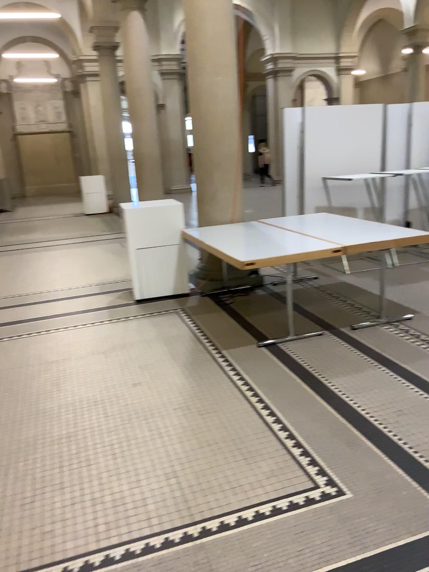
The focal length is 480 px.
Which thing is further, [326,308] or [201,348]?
[326,308]

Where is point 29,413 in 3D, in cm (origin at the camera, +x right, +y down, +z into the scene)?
(-114, 83, 295)

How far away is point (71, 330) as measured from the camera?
4.28 metres

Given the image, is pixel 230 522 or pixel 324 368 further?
pixel 324 368

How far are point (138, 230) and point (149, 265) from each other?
0.38 meters

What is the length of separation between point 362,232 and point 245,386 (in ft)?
6.28

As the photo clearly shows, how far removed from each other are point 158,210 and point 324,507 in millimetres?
3480

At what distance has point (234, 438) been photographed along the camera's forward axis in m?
2.58

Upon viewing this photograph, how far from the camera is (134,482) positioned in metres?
2.28

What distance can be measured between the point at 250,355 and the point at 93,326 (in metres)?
1.59

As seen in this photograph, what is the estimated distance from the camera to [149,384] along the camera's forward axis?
323 cm

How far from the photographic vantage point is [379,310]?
430cm

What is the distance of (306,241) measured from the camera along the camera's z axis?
153 inches

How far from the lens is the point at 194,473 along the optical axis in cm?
232

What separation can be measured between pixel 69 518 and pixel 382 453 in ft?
4.95

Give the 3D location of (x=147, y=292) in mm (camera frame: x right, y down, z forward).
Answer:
(-678, 133, 4883)

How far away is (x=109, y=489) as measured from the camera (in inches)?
88.6

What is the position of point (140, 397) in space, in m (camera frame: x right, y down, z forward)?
(-0.47, 0.76, 3.06)

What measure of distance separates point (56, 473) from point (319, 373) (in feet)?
5.75

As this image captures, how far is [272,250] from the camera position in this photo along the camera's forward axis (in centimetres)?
362

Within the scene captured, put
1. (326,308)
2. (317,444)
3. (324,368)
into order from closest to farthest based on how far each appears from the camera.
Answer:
(317,444) < (324,368) < (326,308)

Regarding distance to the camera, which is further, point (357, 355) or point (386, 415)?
point (357, 355)

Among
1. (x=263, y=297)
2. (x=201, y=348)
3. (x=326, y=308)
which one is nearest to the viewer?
(x=201, y=348)
